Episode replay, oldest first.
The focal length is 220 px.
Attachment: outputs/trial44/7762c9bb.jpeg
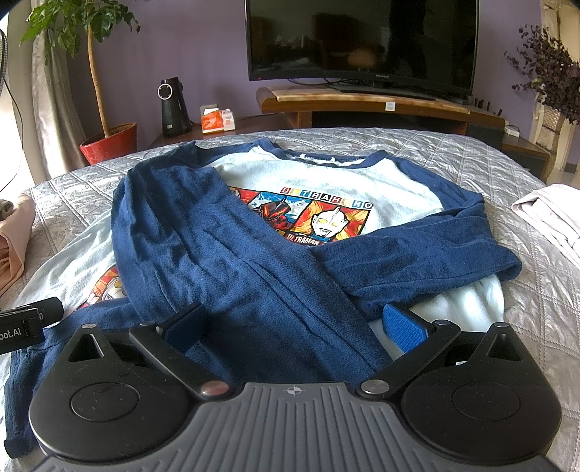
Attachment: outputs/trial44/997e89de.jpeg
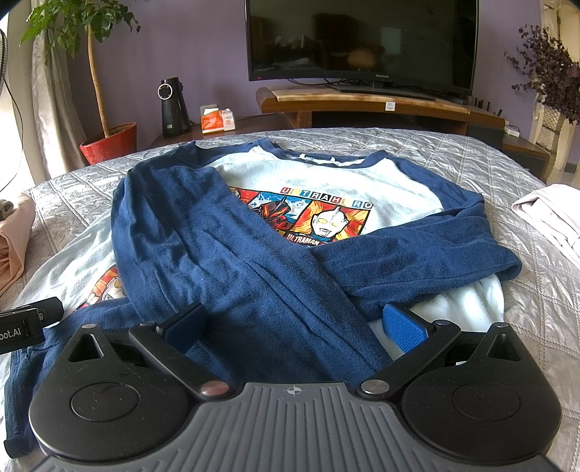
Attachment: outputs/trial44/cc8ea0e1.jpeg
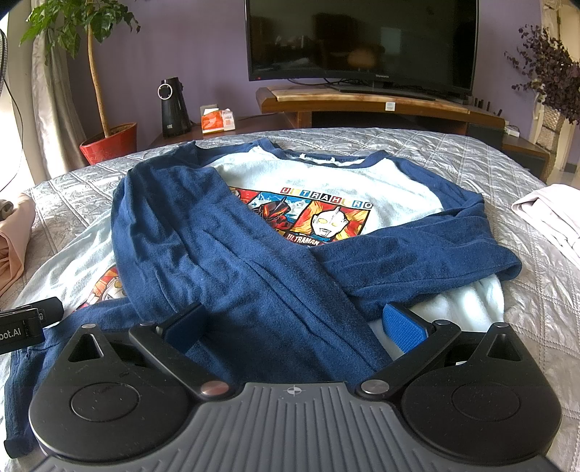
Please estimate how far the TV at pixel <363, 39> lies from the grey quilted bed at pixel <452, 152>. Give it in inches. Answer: 37.4 inches
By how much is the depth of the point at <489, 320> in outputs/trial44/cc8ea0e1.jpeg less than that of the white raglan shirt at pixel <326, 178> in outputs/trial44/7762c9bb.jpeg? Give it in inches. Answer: 5.1 inches
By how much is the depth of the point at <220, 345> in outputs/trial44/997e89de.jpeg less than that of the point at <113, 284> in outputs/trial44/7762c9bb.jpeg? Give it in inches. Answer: 1.0 inches
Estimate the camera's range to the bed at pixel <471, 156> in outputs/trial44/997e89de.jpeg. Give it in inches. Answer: 13.4 inches
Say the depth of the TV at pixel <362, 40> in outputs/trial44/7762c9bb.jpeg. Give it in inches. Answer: 30.6 inches
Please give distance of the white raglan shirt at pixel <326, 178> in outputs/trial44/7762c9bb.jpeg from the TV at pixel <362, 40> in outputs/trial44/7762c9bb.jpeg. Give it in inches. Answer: 39.3 inches
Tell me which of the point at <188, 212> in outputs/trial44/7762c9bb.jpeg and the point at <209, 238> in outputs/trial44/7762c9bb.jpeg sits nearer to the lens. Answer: the point at <209, 238> in outputs/trial44/7762c9bb.jpeg
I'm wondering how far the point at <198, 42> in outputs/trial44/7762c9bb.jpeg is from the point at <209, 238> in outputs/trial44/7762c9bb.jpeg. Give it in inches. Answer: 50.6 inches
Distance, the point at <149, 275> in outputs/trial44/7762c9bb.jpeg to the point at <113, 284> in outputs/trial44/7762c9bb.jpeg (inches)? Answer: 1.4 inches
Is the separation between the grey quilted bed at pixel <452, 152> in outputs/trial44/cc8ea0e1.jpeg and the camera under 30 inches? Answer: yes
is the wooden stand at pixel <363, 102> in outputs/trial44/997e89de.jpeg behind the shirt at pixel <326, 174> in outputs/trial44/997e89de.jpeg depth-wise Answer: yes
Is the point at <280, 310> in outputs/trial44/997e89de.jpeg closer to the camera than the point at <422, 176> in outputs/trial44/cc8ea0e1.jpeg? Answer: yes
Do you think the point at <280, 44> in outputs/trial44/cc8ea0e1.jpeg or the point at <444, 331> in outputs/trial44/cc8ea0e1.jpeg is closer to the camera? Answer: the point at <444, 331> in outputs/trial44/cc8ea0e1.jpeg
